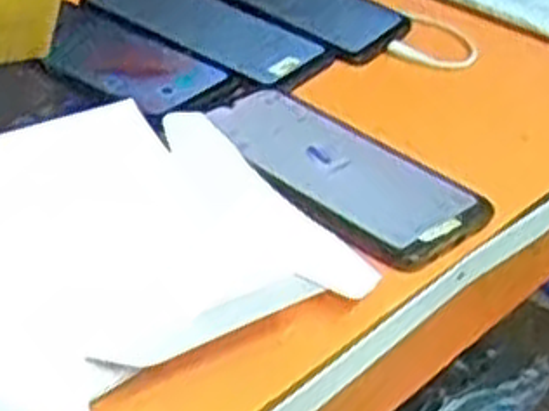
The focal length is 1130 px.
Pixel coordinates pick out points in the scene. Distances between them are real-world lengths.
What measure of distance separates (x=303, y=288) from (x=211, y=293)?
4.2 centimetres

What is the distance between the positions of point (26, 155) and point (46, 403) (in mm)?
152

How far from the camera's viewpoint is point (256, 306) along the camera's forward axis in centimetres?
50.3

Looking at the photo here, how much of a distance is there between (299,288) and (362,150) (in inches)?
5.31

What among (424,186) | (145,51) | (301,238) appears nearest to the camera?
(301,238)

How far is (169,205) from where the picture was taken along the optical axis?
558mm

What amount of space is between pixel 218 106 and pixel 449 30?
22.4cm

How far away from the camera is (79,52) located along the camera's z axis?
684 mm

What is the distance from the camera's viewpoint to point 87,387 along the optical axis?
0.45 meters

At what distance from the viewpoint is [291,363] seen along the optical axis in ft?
1.64

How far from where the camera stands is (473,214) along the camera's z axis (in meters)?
0.59

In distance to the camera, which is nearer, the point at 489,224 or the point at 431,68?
the point at 489,224

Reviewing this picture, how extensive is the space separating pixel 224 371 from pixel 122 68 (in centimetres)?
25.5

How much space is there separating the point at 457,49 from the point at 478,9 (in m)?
0.06

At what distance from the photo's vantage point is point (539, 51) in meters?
0.78

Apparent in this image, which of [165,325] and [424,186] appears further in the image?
[424,186]

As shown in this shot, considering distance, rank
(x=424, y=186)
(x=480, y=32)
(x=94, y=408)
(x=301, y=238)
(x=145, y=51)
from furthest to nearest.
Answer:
(x=480, y=32)
(x=145, y=51)
(x=424, y=186)
(x=301, y=238)
(x=94, y=408)

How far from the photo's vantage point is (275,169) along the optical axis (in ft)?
1.99

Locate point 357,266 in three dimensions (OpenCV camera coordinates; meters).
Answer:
(0.038, 0.028, 0.529)

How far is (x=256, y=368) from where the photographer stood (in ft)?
1.61

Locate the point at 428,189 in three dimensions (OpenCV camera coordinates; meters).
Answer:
(0.082, -0.008, 0.604)

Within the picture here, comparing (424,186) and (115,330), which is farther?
(424,186)

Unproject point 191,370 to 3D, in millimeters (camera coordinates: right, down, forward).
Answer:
(-35, 69, 476)
